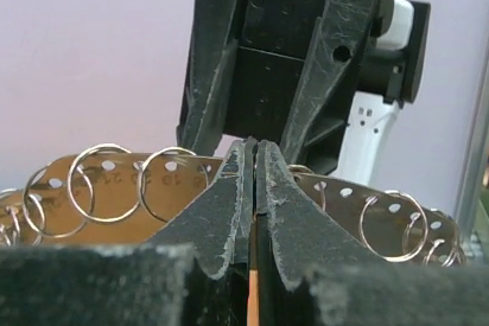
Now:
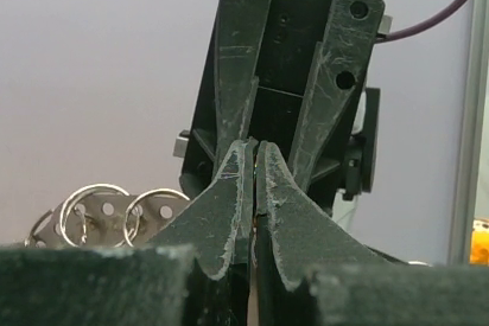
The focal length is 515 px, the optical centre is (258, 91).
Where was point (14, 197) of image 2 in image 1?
[28, 89]
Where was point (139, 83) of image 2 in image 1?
out of view
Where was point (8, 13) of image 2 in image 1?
out of view
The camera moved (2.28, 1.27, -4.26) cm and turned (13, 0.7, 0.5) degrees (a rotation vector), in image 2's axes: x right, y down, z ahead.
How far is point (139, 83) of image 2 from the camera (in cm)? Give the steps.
Match in image 1: out of view, so can't triangulate
Estimated depth ≈ 90.7 cm
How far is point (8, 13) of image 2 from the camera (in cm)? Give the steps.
Match in image 1: out of view, so can't triangulate
Estimated depth ≈ 91.5 cm
